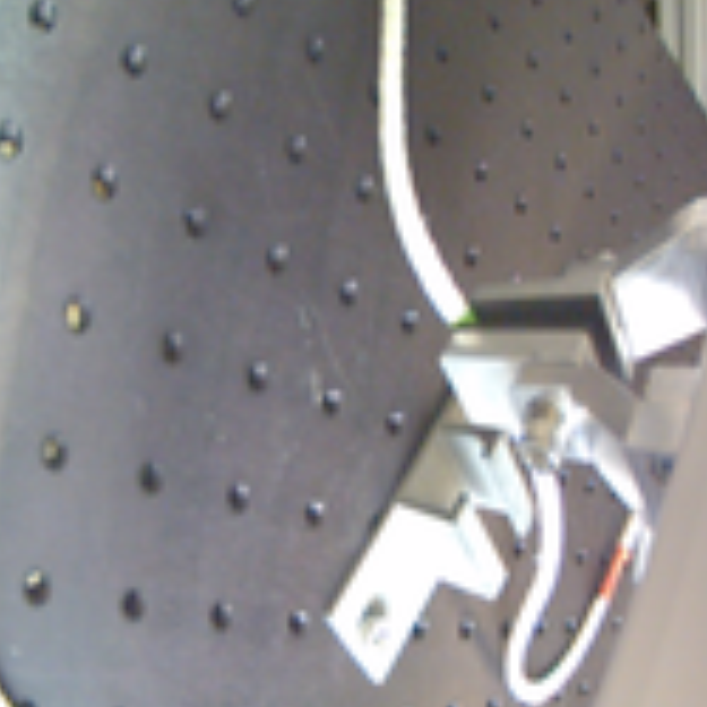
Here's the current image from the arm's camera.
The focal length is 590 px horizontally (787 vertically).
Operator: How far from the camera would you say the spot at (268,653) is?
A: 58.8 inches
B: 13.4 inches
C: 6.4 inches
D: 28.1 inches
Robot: C
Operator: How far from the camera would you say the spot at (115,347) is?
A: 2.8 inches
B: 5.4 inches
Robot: B
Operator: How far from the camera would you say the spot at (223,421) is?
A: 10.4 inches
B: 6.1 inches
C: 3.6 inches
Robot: B
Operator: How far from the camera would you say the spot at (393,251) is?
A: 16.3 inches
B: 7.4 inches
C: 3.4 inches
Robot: B
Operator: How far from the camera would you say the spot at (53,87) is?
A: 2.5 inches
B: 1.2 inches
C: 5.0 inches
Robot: C
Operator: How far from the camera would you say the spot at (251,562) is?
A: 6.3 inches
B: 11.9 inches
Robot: A
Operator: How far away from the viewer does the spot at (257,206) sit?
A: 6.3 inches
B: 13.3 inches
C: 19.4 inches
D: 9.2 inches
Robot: A
